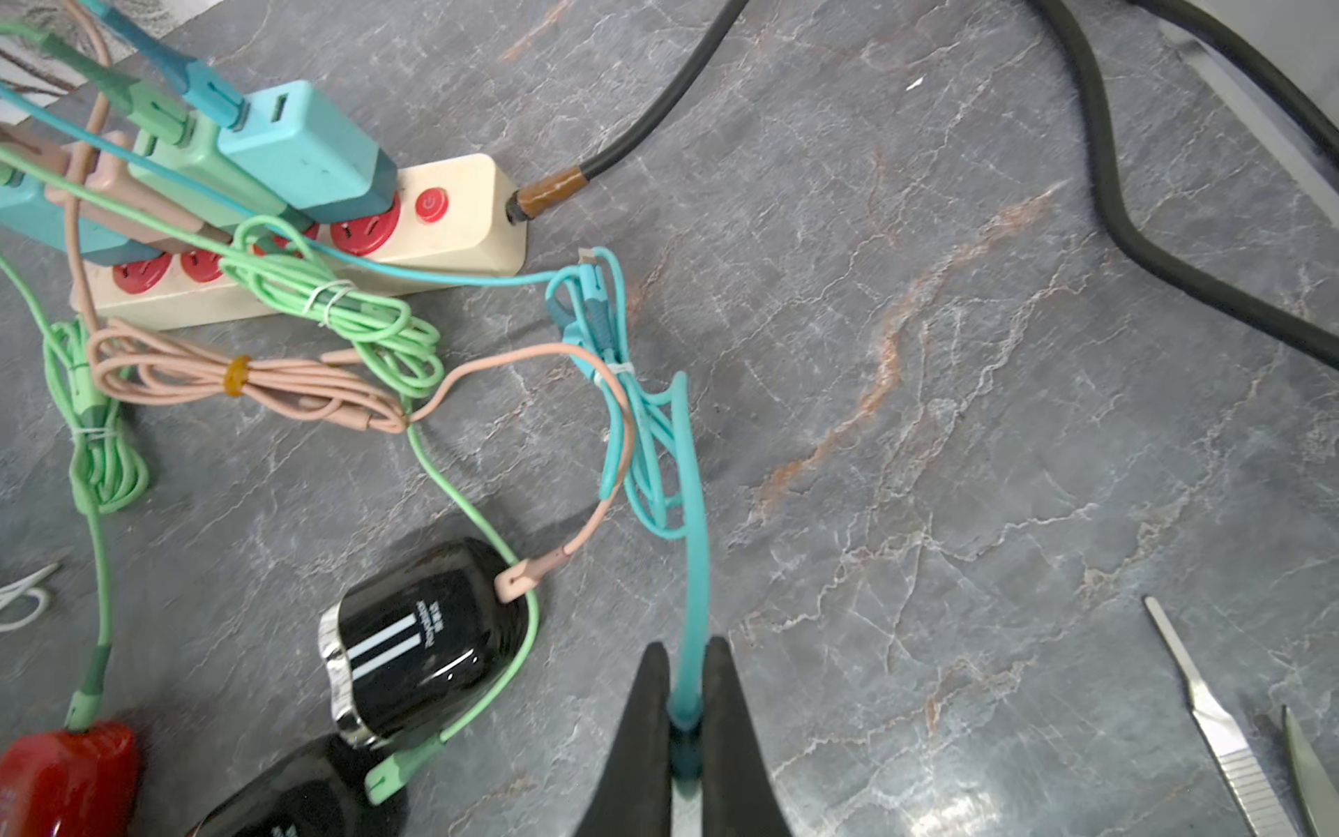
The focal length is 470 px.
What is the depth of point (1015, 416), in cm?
17.3
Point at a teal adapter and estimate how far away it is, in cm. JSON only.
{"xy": [123, 248], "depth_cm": 22.7}
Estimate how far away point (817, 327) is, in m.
0.20
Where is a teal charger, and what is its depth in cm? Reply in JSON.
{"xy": [300, 146], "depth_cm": 18.0}
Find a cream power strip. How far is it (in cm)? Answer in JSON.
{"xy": [448, 231], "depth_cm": 21.2}
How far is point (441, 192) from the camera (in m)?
0.21
